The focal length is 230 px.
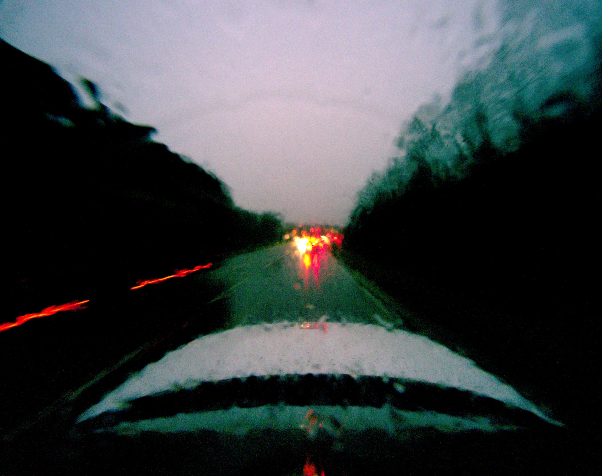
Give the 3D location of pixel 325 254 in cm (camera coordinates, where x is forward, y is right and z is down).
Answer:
(3428, 313, 270)

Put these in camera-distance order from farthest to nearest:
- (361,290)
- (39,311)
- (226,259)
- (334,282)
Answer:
(334,282) > (226,259) > (361,290) > (39,311)

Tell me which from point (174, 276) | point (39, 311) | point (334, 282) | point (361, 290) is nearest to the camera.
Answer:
point (39, 311)

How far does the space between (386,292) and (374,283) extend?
1.33 metres

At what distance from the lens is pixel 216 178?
7.64 metres

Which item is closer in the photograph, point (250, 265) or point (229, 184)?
point (229, 184)

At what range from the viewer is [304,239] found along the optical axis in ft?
235

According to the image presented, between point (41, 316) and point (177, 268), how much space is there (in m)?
2.80

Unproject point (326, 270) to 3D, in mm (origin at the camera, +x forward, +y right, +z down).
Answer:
(34081, 3159, 5011)

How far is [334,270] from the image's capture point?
3398cm

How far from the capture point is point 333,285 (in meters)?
33.5

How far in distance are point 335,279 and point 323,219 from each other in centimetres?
896

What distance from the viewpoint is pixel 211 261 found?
744cm

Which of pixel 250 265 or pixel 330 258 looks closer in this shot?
pixel 250 265

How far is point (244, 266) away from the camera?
11.7 metres

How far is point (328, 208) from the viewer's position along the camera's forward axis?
34.0 m

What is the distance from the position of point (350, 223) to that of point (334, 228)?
252 centimetres

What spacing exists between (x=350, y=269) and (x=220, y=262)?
19.3ft

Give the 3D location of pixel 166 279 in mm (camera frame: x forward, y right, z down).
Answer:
(5024, -3103, 941)

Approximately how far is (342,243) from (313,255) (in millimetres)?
9133

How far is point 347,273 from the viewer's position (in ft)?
31.4

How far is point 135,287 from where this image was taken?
4.14 meters

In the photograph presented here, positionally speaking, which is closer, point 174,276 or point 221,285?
point 174,276
